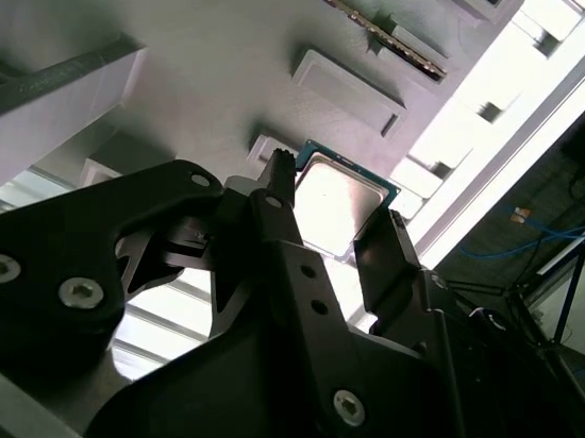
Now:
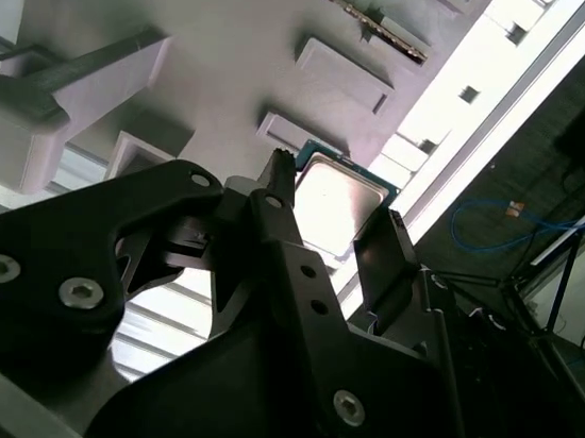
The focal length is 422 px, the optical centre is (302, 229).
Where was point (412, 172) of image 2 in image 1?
[424, 199]
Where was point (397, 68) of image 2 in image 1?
[409, 85]
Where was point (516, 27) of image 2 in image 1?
[547, 35]
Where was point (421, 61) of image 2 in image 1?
[439, 77]
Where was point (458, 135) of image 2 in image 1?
[477, 158]
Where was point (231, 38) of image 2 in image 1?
[217, 50]
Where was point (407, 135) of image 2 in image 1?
[420, 158]
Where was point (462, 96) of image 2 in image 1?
[481, 113]
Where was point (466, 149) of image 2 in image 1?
[485, 174]
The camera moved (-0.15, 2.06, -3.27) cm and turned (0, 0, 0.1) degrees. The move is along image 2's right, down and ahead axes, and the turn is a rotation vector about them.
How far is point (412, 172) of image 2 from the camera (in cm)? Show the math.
Same point in image 1: (424, 199)
Lens distortion: small
Corrected for the turn = (424, 199) rotated by (0, 0, -0.1) degrees = (424, 199)
Parallax in y = 199 − 172 = 27 px
Pixels from centre = 199 − 229 = -30 px
Depth = (focal length × move down − pixels from centre × move ahead) ÷ parallax = (422 × 2.06 − (-30) × (-3.27)) ÷ 27 = (869.32 − 98.1) ÷ 27 = 771.22 ÷ 27 = 28.6 cm
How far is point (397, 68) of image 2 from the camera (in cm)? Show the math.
Same point in image 1: (409, 85)
Lens distortion: small
Corrected for the turn = (409, 85) rotated by (0, 0, -0.1) degrees = (409, 85)
Parallax in y = 85 − 68 = 17 px
Pixels from centre = 85 − 229 = -144 px
Depth = (focal length × move down − pixels from centre × move ahead) ÷ parallax = (422 × 2.06 − (-144) × (-3.27)) ÷ 17 = (869.32 − 470.88) ÷ 17 = 398.44 ÷ 17 = 23.4 cm
